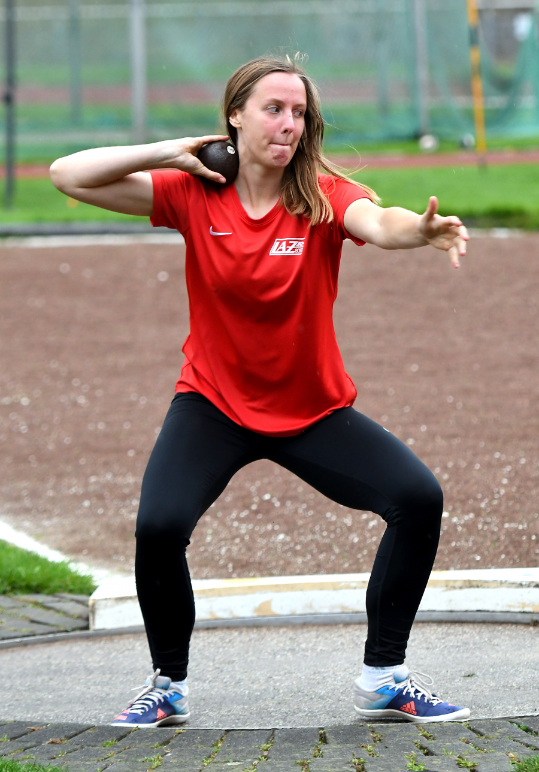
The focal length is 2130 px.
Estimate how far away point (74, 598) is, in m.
10.05
